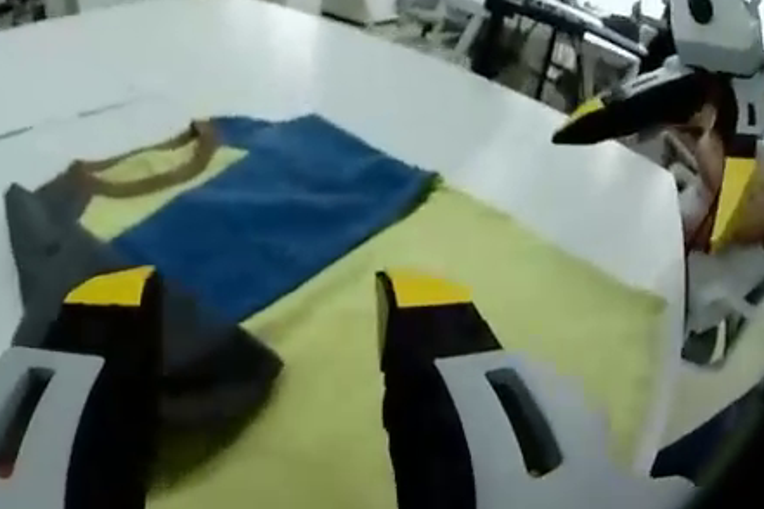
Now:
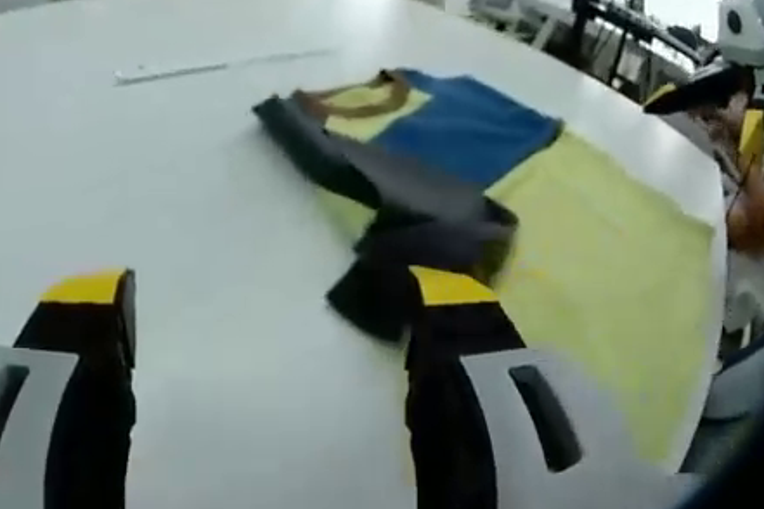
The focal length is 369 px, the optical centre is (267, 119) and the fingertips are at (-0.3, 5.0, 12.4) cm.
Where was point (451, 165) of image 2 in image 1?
[211, 277]
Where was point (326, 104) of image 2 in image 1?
[98, 179]
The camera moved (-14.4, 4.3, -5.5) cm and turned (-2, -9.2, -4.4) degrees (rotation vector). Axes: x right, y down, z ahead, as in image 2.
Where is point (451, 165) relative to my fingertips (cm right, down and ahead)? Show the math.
Same point in image 1: (211, 277)
Lens distortion: too large to triangulate
Depth by eye: about 26.4 cm
Right of the camera: about 14.6 cm
Down from the camera: about 3.6 cm
Offset = (right, down, depth) - fingertips = (14.6, 3.6, 26.4) - (-0.3, 5.0, 12.4) = (14.9, -1.4, 14.0) cm
If I closed now, would that point be between the fingertips? no
